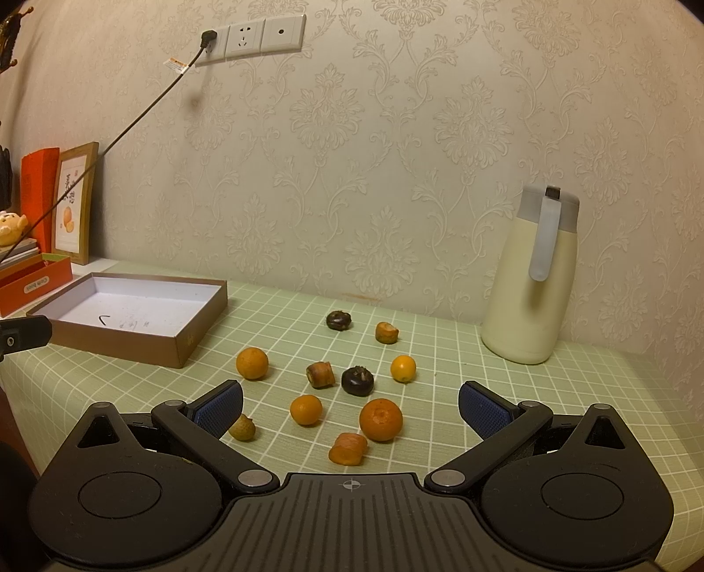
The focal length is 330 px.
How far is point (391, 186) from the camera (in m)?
0.562
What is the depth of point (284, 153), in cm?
57.9
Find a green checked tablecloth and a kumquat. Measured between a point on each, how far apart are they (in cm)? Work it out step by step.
Green checked tablecloth: at (572, 396), depth ~ 39.2 cm
Kumquat: at (404, 368), depth ~ 40.1 cm
Difference across the image ~ 26.6 cm
Depth difference = 40.1 - 39.2 = 0.9 cm
Total distance = sqrt(difference across the image**2 + depth difference**2) = sqrt(26.6**2 + 0.9**2) = 26.6 cm
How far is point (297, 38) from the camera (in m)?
0.478
